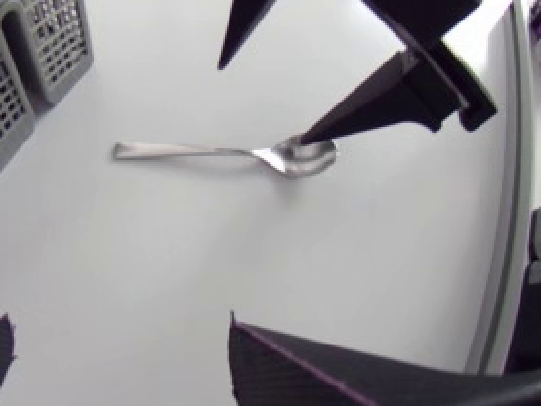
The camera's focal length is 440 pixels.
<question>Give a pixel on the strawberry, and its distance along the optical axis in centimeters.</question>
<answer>Strawberry not visible</answer>
